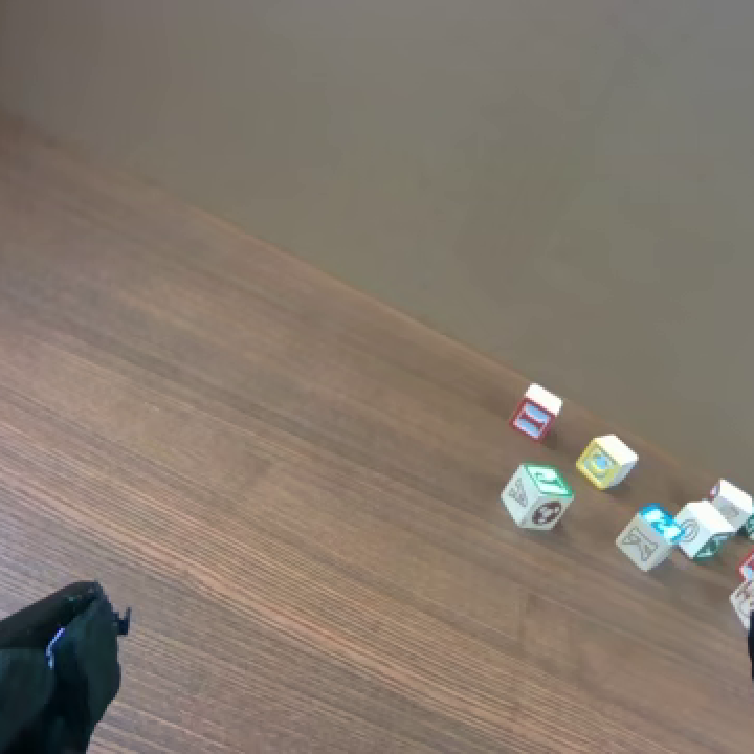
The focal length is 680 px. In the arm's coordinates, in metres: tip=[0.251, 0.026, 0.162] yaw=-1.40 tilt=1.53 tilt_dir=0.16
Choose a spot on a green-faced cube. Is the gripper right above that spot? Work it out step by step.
Green-faced cube: at (539, 497)
Where the gripper would land: below the image
Gap right in the image ≈ 0.136 m
Gap up in the image ≈ 0.272 m
Image right, in the arm's axes = (cos(yaw), sin(yaw)) = (cos(-1.40), sin(-1.40)) = (0.170, -0.985)
Image up, in the arm's axes = (-sin(yaw), cos(yaw)) = (0.985, 0.170)
Move = gap right × image right + gap up × image up = 0.136 × (0.170, -0.985) + 0.272 × (0.985, 0.170) = (0.291, -0.088) m
Goal = tip + move = (0.251, 0.026) + (0.291, -0.088) = (0.542, -0.062) m
Length of the move = √(0.291² + (-0.088)²) = 0.304 m
Lined up (within 0.02 m)? 0.304 ≥ 0.02, so no
